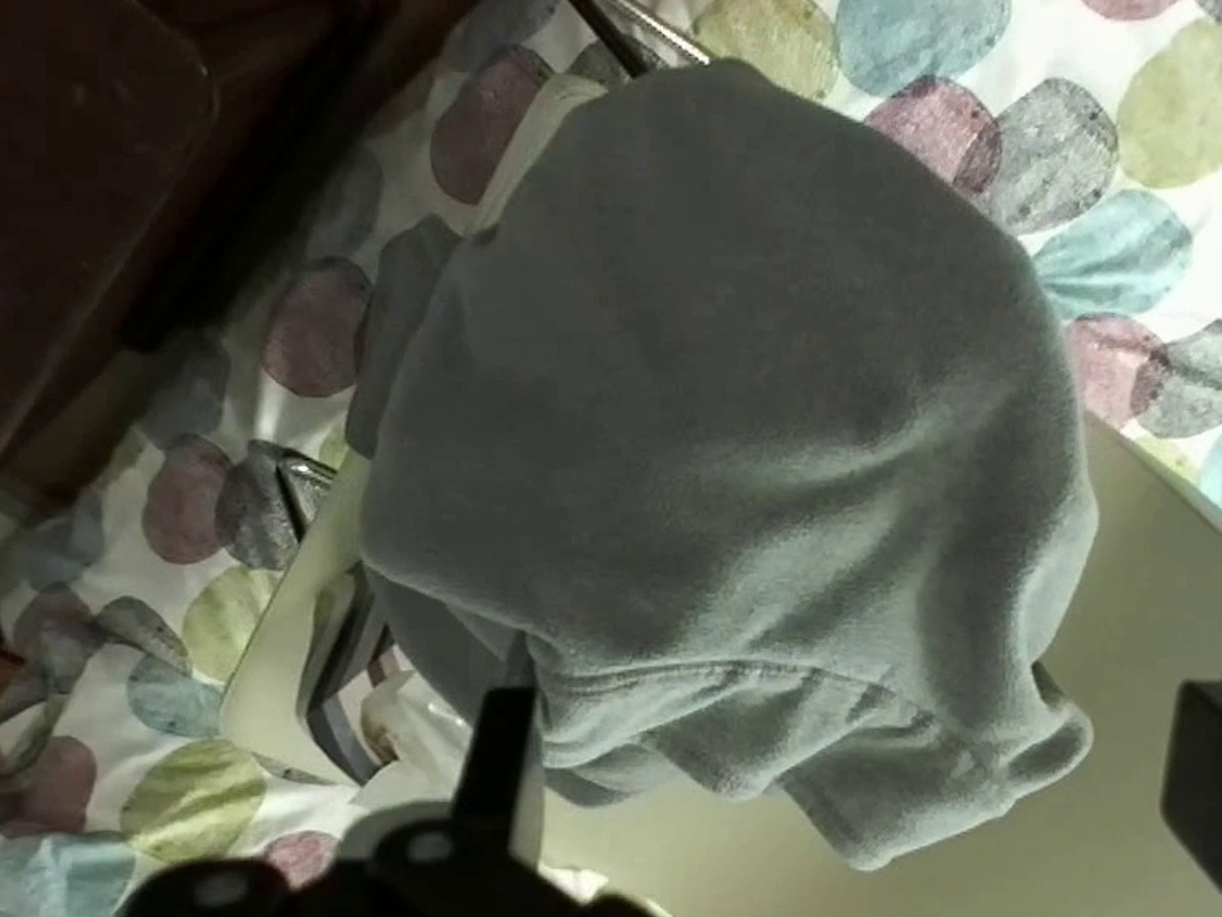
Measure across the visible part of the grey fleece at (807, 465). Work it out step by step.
True size ≈ 21.0 cm
Edges: (373, 456), (1084, 472)
Size in the image = √((1084 - 373)² + (472 - 456)²) = 711 px
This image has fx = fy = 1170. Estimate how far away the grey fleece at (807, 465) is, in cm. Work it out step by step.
Depth = focal length × true size / size in the image = 1170 × 21.0 / 711 = 34.6 cm
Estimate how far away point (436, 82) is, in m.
1.117
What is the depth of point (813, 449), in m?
0.326
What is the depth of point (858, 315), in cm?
33.0
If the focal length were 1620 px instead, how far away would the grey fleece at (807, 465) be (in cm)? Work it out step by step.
Depth = focal length × true size / size in the image = 1620 × 21.0 / 711 = 47.8 cm
